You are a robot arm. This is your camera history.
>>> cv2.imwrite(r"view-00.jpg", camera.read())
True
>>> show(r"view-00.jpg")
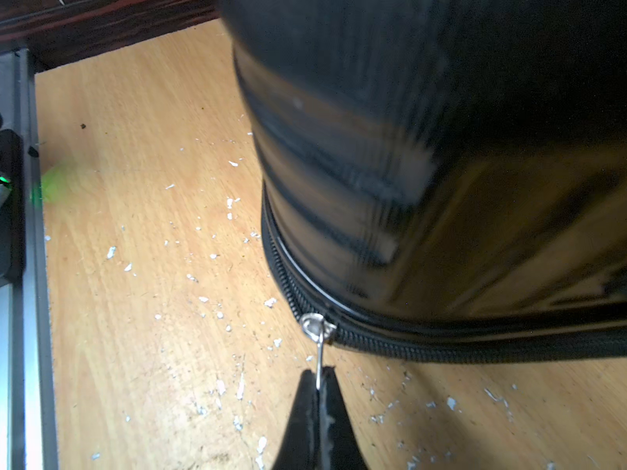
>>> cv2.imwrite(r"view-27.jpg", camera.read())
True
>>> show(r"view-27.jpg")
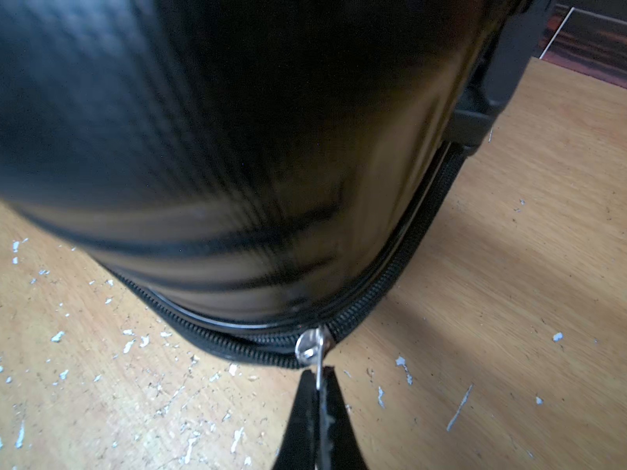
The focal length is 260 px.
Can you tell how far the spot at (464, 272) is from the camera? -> 0.211 m.
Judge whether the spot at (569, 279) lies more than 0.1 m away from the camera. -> Yes.
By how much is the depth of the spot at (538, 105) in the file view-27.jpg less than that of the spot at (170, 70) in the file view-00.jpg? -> 0.063 m.
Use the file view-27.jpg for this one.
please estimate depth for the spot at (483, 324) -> 0.193 m.
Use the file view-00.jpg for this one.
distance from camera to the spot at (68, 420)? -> 0.169 m.
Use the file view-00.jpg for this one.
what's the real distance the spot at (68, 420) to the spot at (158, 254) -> 0.117 m.
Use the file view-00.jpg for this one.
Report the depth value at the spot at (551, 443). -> 0.162 m.
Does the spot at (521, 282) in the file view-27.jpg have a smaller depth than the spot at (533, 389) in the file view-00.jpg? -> No.
